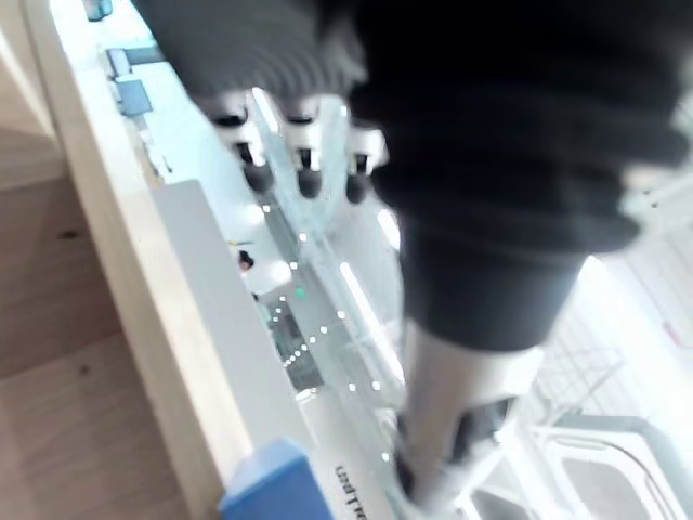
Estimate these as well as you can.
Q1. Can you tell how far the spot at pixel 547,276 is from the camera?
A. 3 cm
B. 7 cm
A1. B

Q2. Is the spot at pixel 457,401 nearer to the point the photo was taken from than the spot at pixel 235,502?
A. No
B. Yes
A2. B

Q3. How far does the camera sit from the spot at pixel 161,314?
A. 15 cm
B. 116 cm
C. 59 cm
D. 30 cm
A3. A

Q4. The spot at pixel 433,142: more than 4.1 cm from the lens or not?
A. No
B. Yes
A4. B

